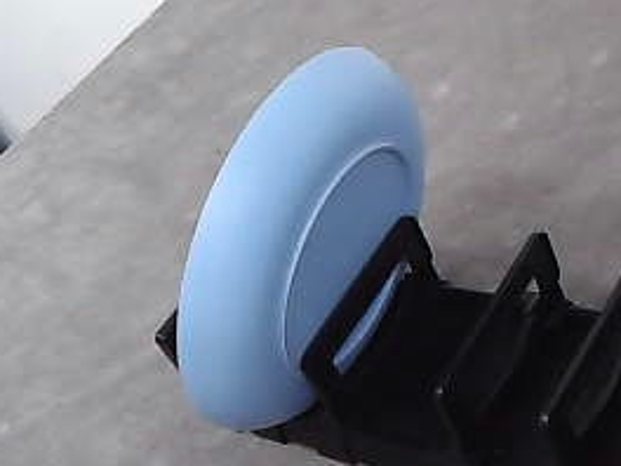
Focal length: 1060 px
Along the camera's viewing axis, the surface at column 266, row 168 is 45.1 centimeters out.
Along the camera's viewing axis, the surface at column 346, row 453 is 54.3 centimeters out.
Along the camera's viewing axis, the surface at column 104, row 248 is 81.6 centimeters out.
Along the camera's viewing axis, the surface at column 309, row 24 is 93.8 centimeters out.
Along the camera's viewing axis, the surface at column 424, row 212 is 67.7 centimeters out.
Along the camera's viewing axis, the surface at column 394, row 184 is 53.4 centimeters out.
